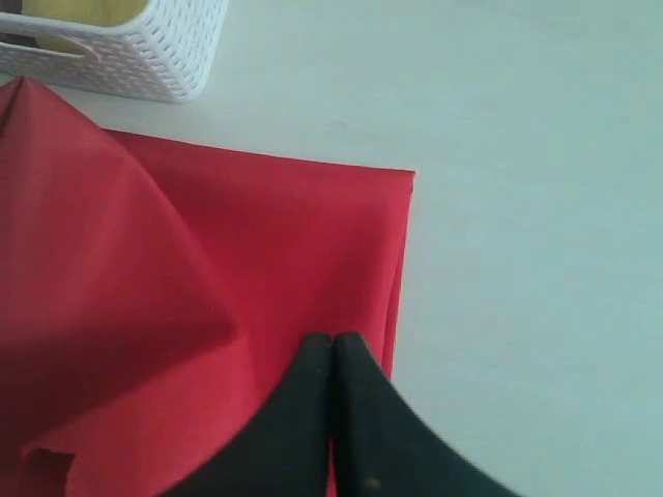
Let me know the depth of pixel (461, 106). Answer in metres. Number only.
0.281
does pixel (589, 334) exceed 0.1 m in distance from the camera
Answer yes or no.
yes
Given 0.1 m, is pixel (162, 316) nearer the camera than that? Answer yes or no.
no
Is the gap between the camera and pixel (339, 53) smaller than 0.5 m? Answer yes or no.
yes
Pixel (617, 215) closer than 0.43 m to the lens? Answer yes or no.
yes
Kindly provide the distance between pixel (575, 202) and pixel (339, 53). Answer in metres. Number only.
0.152
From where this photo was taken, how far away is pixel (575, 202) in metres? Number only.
0.266
